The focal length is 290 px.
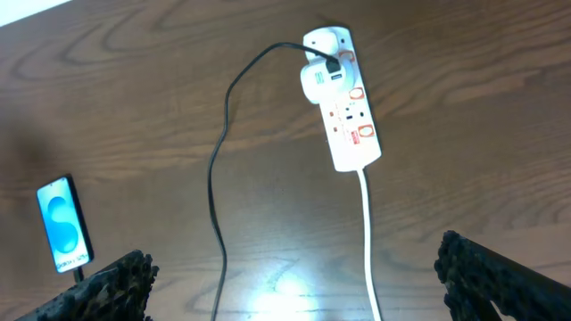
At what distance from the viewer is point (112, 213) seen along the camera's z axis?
0.494 m

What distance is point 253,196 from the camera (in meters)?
0.445

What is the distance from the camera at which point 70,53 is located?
0.530 meters

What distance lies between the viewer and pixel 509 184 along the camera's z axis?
377 mm

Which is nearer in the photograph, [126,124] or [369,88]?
[369,88]

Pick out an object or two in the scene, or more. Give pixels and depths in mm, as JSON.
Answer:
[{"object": "socket", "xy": [343, 102], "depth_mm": 401}, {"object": "phone", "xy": [65, 226], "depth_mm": 501}, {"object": "charger", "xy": [328, 81], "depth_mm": 374}]

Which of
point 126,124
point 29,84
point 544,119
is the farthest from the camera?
point 29,84

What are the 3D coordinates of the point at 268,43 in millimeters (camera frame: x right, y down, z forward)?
(-21, -182, 455)

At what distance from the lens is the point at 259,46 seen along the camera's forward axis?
0.457m

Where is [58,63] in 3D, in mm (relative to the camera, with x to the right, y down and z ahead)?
(-418, -178, 534)

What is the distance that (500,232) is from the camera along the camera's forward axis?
1.232 feet

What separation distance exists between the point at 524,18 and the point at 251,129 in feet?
1.334

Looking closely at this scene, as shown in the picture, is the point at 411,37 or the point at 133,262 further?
the point at 411,37

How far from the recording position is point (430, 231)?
39.2 centimetres

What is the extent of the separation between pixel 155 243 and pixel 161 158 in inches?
5.56

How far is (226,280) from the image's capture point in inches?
17.58

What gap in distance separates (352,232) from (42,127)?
58.4 cm

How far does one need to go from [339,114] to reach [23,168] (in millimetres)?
585
